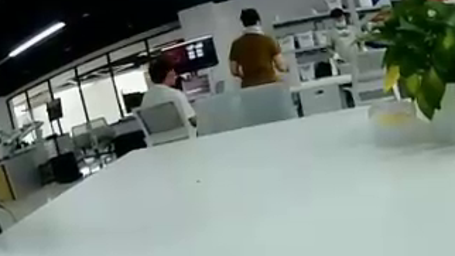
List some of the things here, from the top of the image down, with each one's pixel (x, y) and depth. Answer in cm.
black computer monitor: [194, 55], 351.2 cm
gray office chair: [270, 102], 136.6 cm
black computer monitor: [54, 108], 457.1 cm
gray office chair: [161, 123], 263.4 cm
gray office chair: [102, 133], 503.2 cm
gray office chair: [81, 136], 495.4 cm

